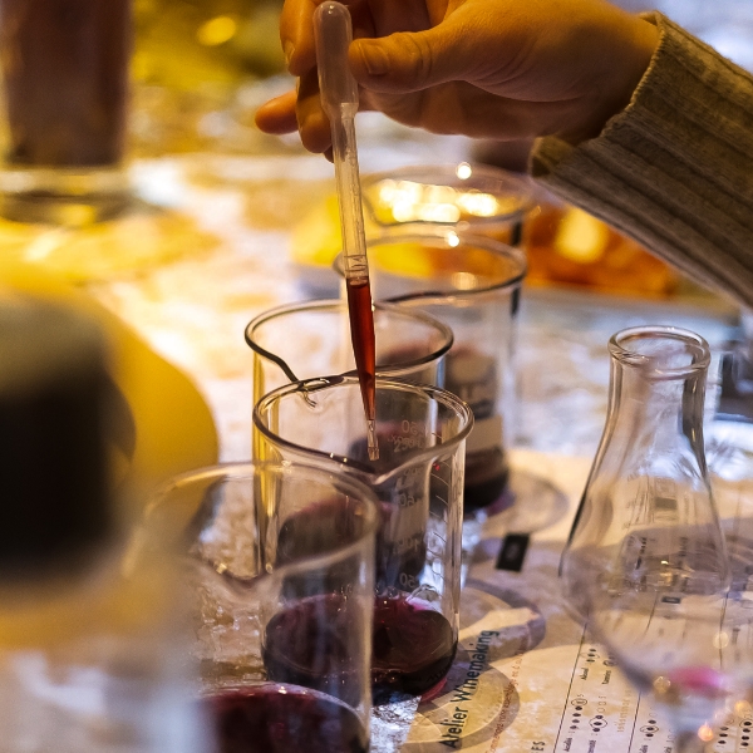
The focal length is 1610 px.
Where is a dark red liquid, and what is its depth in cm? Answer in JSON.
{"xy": [336, 663], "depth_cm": 48.9}
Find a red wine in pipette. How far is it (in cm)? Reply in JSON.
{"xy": [364, 353], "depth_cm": 57.0}
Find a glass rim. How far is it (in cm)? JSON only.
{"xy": [280, 468], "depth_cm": 50.3}
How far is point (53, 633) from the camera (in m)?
0.44
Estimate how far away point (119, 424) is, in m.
0.68
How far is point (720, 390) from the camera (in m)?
0.77
